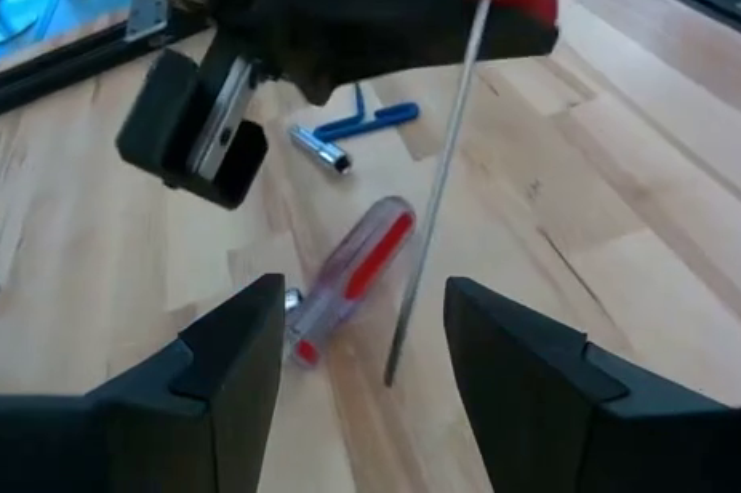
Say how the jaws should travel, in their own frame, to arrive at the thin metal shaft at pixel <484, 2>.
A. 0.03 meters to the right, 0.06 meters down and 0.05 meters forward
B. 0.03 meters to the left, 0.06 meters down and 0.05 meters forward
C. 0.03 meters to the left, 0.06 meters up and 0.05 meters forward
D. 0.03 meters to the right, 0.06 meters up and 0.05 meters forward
D. 0.03 meters to the right, 0.06 meters up and 0.05 meters forward

